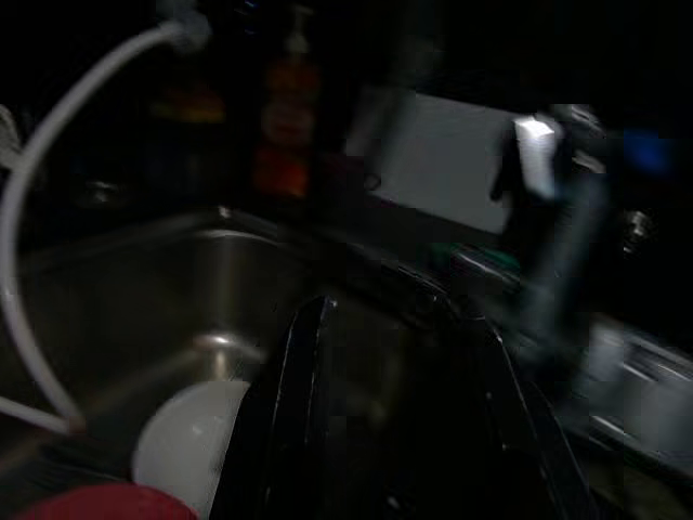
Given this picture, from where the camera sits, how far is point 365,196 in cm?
76.7

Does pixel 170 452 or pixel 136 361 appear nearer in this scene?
pixel 170 452

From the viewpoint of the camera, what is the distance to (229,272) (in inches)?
23.84

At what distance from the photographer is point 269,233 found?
2.015 ft

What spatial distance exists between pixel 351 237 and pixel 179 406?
0.960ft

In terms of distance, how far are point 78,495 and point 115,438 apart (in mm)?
81

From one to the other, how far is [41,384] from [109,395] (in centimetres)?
21.8

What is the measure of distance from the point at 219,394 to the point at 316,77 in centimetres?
44.5

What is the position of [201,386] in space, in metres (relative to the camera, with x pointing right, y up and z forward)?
(-0.165, -0.149, 0.497)

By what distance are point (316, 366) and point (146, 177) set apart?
59.3cm

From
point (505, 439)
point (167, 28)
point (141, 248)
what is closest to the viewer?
point (505, 439)

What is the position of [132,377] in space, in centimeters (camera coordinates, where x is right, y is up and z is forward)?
(-26.0, -14.9, 53.2)

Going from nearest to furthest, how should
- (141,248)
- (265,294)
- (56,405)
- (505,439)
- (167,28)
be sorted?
(505,439), (56,405), (167,28), (141,248), (265,294)

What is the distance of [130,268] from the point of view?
0.50m

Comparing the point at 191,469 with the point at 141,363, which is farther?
the point at 141,363

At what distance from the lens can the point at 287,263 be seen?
59.5 cm

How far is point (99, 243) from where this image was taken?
0.47m

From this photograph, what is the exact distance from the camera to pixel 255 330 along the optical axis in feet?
2.05

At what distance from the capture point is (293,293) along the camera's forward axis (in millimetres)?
597

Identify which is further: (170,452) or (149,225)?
(149,225)

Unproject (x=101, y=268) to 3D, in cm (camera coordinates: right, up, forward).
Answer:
(-26.1, -1.5, 46.7)

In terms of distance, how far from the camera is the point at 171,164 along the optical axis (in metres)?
0.58

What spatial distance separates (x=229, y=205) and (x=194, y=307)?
154 millimetres
